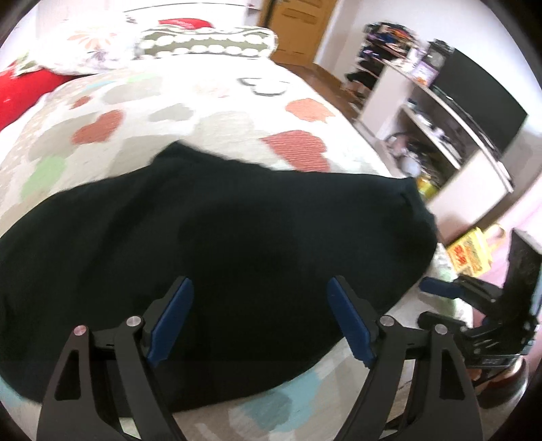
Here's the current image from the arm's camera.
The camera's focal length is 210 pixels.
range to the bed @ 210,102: 0.292 meters
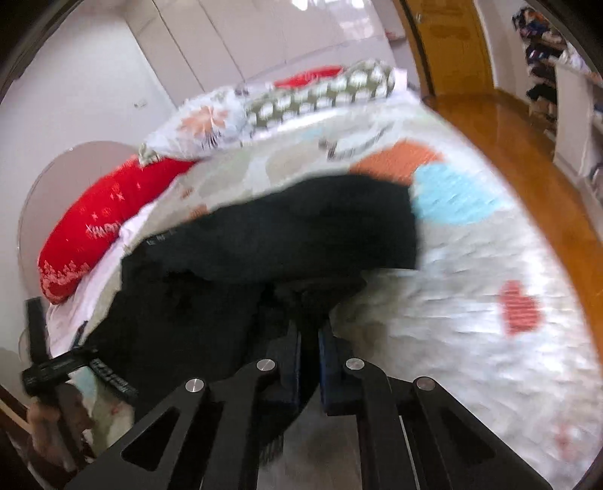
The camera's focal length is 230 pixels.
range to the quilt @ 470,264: 0.142 meters
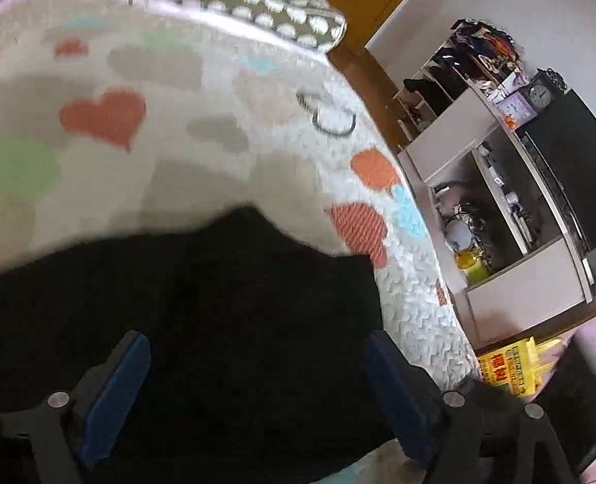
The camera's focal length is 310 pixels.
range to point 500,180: 1.337 meters
